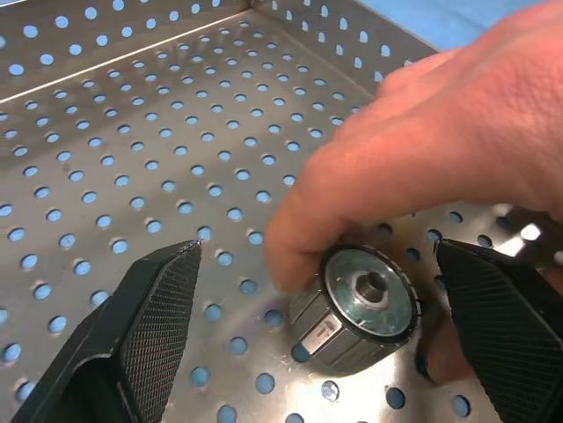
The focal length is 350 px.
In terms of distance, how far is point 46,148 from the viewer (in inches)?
7.08

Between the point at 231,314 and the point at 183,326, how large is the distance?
0.050 m

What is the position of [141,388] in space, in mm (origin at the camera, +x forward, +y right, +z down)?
(63, -25, 32)

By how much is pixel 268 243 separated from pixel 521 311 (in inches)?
2.60

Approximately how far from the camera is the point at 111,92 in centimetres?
20.6

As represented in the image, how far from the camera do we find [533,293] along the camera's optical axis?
0.067 metres

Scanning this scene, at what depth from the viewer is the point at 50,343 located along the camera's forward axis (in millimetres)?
126

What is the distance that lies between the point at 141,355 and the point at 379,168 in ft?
0.204

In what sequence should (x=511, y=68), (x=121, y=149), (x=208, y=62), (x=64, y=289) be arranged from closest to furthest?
(x=511, y=68) → (x=64, y=289) → (x=121, y=149) → (x=208, y=62)

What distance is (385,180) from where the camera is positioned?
80 mm

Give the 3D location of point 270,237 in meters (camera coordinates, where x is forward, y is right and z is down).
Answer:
(0.108, -0.002, 0.008)

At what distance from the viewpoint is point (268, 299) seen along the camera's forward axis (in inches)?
5.52

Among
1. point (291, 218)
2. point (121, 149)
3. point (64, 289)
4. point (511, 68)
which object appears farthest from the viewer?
point (121, 149)

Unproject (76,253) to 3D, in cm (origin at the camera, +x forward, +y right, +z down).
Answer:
(14.7, -8.4, 1.8)

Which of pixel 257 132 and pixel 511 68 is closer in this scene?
pixel 511 68

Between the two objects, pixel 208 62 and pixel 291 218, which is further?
pixel 208 62

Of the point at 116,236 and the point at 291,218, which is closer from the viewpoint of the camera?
the point at 291,218

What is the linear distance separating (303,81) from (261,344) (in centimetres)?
16.1

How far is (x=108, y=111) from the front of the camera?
200mm

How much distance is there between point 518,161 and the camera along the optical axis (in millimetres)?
64

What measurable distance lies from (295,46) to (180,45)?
7.8cm

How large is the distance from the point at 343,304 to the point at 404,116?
0.058 m

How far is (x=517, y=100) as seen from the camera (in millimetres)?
61
